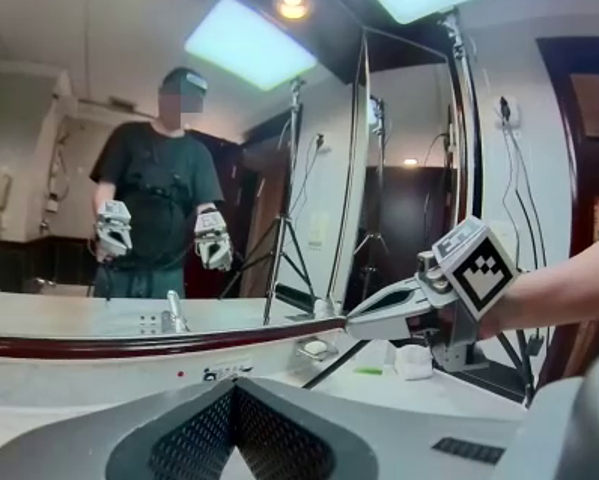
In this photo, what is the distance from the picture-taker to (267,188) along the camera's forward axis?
1.832 metres

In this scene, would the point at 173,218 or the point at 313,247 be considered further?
the point at 313,247

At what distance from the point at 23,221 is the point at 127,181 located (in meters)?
1.052

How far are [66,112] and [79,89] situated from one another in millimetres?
202

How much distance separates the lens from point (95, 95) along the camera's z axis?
1169 millimetres

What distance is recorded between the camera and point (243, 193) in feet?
6.370

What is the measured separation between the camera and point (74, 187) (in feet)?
4.271

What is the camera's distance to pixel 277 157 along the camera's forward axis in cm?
178.2

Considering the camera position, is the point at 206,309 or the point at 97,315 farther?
the point at 206,309

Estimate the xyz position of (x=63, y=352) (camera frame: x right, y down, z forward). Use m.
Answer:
(-0.312, 0.154, 0.178)

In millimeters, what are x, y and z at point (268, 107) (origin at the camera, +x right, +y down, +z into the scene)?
(-183, -982, 1580)

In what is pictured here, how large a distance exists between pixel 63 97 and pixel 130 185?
52.26 inches

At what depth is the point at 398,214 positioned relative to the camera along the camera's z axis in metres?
0.960

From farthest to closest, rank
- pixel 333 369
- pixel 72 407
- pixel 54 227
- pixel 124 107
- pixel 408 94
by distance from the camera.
1. pixel 124 107
2. pixel 54 227
3. pixel 408 94
4. pixel 333 369
5. pixel 72 407

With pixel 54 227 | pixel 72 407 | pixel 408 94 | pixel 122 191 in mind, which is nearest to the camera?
pixel 72 407

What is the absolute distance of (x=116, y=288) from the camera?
686 millimetres

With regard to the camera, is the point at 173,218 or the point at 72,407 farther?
the point at 173,218

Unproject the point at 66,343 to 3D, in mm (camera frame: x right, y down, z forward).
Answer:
(-312, 142, 185)

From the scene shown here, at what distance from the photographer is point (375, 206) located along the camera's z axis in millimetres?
993

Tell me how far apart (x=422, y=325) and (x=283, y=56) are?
939mm

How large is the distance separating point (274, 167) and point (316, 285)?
110.7cm

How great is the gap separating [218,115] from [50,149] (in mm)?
1370

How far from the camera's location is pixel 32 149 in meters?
0.762
